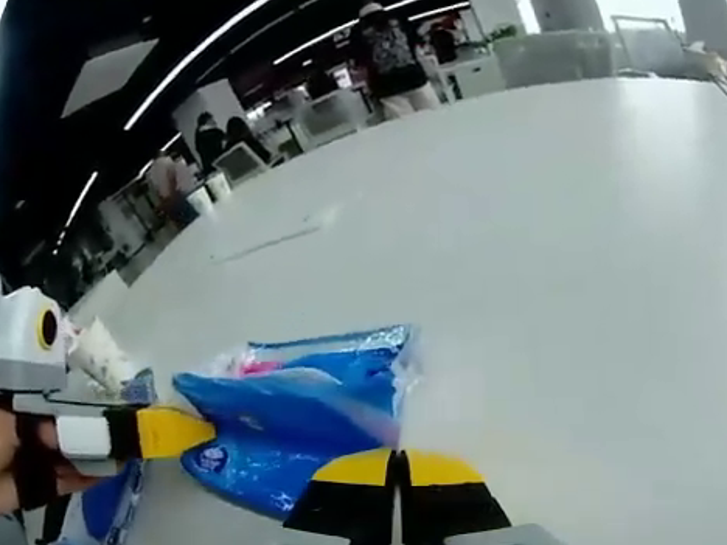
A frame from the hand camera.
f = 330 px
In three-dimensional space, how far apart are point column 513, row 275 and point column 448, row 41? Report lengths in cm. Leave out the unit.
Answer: 544.8
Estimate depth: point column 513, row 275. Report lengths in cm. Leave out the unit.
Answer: 18.1
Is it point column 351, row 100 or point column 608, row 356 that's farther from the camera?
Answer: point column 351, row 100
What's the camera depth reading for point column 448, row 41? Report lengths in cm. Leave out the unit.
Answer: 406.3
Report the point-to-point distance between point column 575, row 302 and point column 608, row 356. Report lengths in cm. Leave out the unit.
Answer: 3.9
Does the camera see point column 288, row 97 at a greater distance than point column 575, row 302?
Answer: yes
